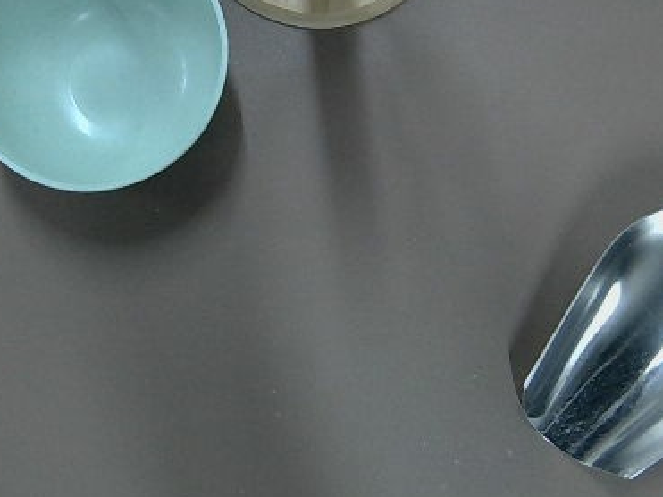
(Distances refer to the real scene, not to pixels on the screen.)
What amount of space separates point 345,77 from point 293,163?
0.179 feet

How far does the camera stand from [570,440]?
43.0 cm

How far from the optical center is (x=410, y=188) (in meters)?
0.445

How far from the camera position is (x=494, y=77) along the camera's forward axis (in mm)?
446

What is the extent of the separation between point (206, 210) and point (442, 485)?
0.626 ft

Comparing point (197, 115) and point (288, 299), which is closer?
point (197, 115)

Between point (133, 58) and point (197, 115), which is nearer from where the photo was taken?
point (197, 115)

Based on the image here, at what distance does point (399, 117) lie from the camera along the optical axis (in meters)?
0.446

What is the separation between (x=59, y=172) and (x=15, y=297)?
84mm

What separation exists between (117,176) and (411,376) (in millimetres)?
185

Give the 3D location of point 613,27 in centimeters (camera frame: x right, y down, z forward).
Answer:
(15.1, -11.9, 44.6)

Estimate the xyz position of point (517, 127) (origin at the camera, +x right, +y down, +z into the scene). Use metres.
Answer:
(0.099, -0.065, 0.445)

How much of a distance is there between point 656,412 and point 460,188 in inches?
5.75

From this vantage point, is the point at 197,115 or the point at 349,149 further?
the point at 349,149

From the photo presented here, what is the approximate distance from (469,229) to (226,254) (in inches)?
5.15

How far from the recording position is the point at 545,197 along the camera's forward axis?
1.456 ft

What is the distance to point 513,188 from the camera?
44.4cm

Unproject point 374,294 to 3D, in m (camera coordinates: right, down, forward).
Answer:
(0.023, 0.024, 0.443)

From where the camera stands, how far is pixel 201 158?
446 mm

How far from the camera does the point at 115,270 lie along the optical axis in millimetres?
445

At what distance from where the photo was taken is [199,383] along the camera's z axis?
0.443 m
